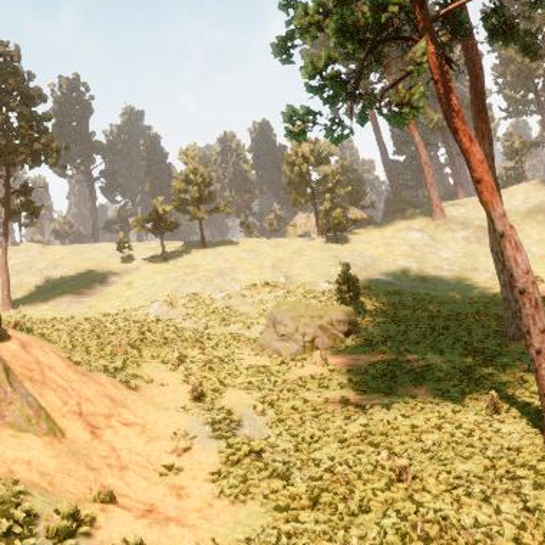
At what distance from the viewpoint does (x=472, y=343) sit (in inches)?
966

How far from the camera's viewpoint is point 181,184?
57.9 m

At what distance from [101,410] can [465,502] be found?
10700 mm

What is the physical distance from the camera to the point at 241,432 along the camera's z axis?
15796mm

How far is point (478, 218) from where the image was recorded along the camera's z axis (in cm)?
5925

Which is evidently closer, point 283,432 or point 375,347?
point 283,432

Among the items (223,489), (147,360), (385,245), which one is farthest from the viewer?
(385,245)

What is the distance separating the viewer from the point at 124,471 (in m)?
13.0

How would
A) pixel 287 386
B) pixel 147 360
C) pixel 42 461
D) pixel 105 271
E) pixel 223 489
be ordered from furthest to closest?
pixel 105 271 → pixel 147 360 → pixel 287 386 → pixel 223 489 → pixel 42 461

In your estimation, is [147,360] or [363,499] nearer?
[363,499]

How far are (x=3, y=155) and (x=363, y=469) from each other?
38.2 m

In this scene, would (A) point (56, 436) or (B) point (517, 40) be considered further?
(B) point (517, 40)

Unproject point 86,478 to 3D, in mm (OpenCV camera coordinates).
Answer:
(-4598, 4958, 12015)

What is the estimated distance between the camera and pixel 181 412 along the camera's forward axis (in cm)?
1681

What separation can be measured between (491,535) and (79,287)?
4008 centimetres

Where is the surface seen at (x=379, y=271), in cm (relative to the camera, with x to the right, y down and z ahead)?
(1012, -35, 4440)

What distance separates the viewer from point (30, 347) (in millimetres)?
16093

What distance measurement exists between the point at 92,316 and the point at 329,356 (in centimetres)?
2071

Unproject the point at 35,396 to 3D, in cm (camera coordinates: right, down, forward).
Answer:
(-704, 356, 1404)

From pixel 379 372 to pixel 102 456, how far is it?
1256 centimetres

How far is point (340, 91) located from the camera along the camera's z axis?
45.7ft

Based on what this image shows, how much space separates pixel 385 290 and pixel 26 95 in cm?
3511

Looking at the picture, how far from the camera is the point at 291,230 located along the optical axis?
248ft
